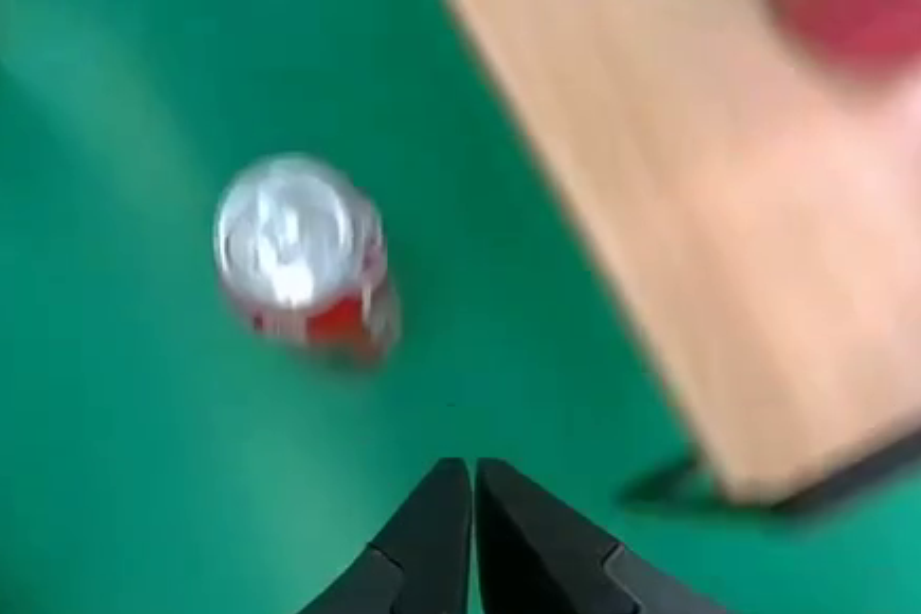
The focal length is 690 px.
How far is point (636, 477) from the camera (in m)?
0.341
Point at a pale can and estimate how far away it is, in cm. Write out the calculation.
Position in the image: (301, 253)
Edges: (279, 158), (323, 352)
Apparent span = sqrt((323 - 279)^2 + (352 - 158)^2) = 199 px
Real span: about 7.3 cm
Depth = focal length * real span / apparent span = 690 * 7.3 / 199 = 25.3 cm
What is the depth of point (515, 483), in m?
0.095
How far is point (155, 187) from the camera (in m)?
0.379
